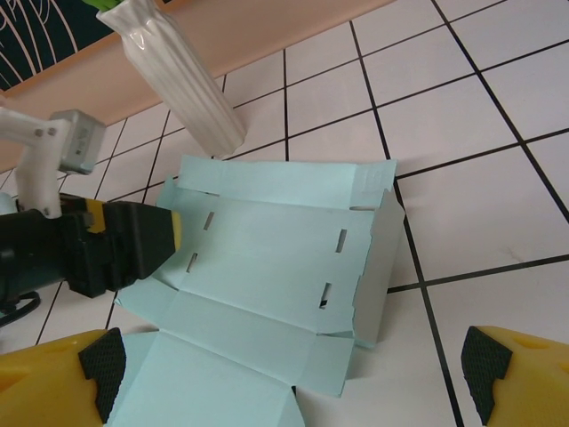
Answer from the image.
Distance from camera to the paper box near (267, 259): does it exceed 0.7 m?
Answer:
no
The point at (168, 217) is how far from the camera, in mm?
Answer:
around 301 mm
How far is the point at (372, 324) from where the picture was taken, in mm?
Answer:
around 235 mm
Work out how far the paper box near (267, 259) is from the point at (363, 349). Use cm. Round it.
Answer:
around 11 cm
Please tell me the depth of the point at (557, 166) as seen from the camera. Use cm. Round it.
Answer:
around 25 cm
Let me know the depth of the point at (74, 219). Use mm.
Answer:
around 233 mm
